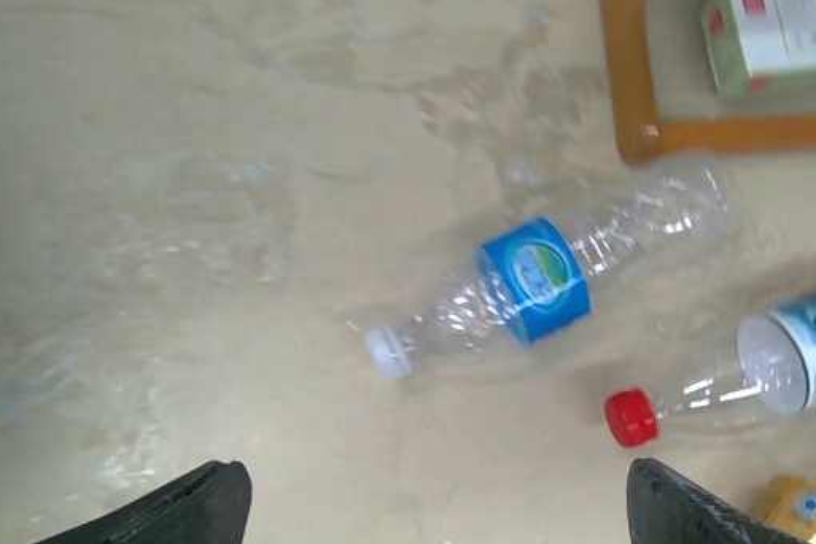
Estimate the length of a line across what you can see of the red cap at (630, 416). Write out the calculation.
True size ≈ 3.0 cm
Opposite edges: (622, 391), (639, 444)
Apparent size = √((639 − 622)² + (444 − 391)²) = 56 px
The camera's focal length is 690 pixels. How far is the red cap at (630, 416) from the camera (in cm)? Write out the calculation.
Distance from the camera = focal length × true size / apparent size = 690 × 3.0 / 56 = 37.0 cm
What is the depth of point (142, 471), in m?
0.386
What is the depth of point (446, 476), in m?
0.406
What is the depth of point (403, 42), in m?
0.419
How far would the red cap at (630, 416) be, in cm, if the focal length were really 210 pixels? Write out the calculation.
Distance from the camera = focal length × true size / apparent size = 210 × 3.0 / 56 = 11.2 cm
